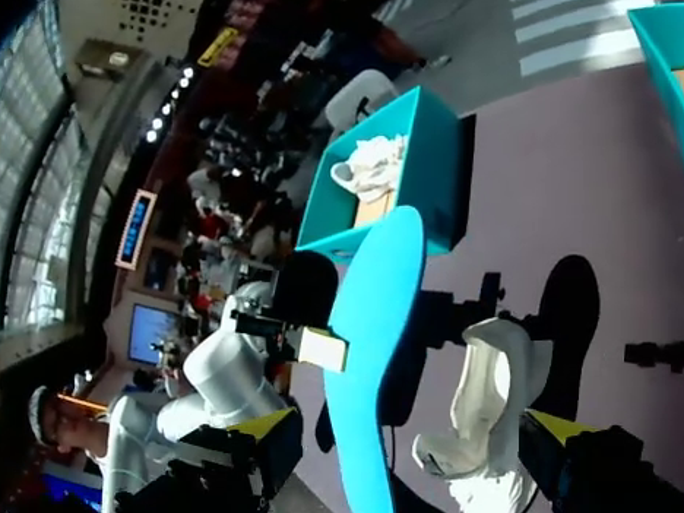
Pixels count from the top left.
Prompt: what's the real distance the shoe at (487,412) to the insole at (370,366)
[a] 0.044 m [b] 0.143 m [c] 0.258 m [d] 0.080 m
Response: [c] 0.258 m

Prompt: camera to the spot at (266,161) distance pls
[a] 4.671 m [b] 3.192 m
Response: [a] 4.671 m

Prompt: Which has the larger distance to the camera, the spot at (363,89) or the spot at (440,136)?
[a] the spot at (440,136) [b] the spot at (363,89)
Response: [b] the spot at (363,89)

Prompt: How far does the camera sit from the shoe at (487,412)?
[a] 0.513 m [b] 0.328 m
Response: [b] 0.328 m

